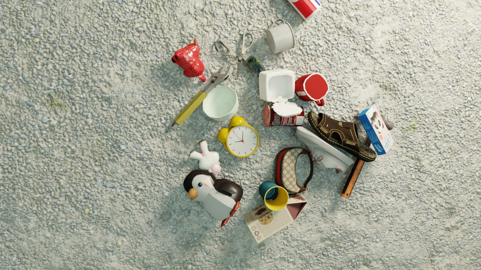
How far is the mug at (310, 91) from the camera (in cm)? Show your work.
Edge pixels: (294, 89), (328, 89)
True size across the view ≈ 11.1 cm
Size in the image = 328 − 294 = 34 px
Focal length ≈ 340 px
Distance from the camera = focal length × true size ÷ size in the image = 340 × 11.1 ÷ 34 = 111.0 cm
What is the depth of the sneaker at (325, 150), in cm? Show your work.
Edge pixels: (296, 127), (353, 163)
True size across the view ≈ 22.3 cm
Size in the image = √((353 − 296)² + (163 − 127)²) = 67 px
Distance from the camera = focal length × true size ÷ size in the image = 340 × 22.3 ÷ 67 = 113.2 cm
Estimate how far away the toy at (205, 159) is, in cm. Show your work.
Edge pixels: (193, 150), (217, 174)
True size across the view ≈ 11.2 cm
Size in the image = √((217 − 193)² + (174 − 150)²) = 34 px
Distance from the camera = focal length × true size ÷ size in the image = 340 × 11.2 ÷ 34 = 112.0 cm
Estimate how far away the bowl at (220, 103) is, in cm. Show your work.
Edge pixels: (202, 103), (238, 103)
True size across the view ≈ 11.5 cm
Size in the image = 238 − 202 = 36 px
Distance from the camera = focal length × true size ÷ size in the image = 340 × 11.5 ÷ 36 = 108.6 cm
